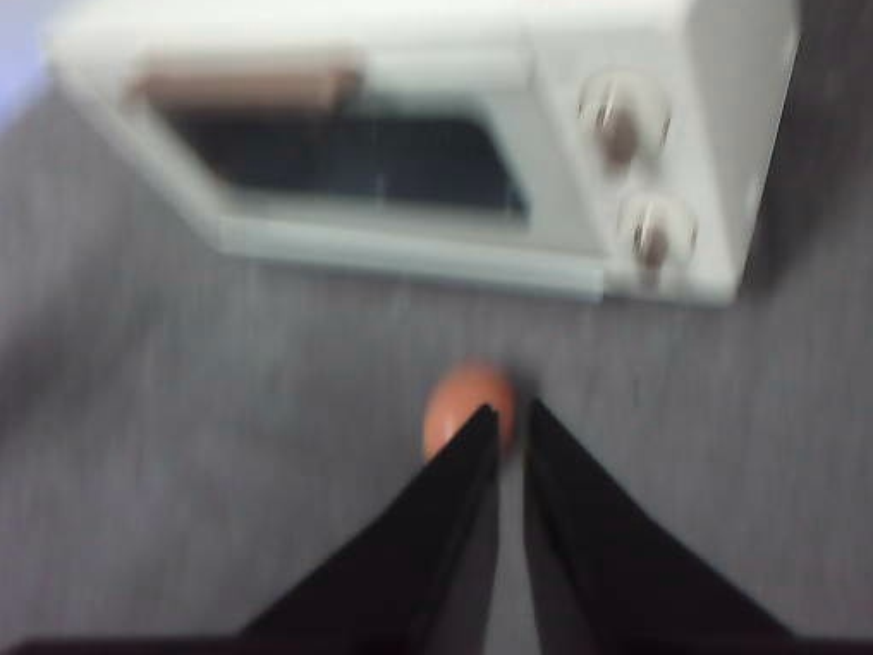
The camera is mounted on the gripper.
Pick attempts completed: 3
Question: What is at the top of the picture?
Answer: It is a white, toy-like oven with a dark window and a brown handle.

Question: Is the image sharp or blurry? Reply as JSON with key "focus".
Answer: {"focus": "blurry"}

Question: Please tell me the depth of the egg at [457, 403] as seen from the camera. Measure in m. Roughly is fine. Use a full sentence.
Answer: In this image, the depth of the egg at [457, 403] is roughly 0.39 m.

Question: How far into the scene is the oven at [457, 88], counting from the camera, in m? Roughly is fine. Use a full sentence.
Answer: Looking through the camera, the oven at [457, 88] is about 0.33 m away.

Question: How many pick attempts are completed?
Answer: 3 pick attempts are completed.

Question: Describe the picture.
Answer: A blurry view past two dark gripper fingers shows a small orange-brown, egg-like object on a grey surface in front of a white toy-like oven.

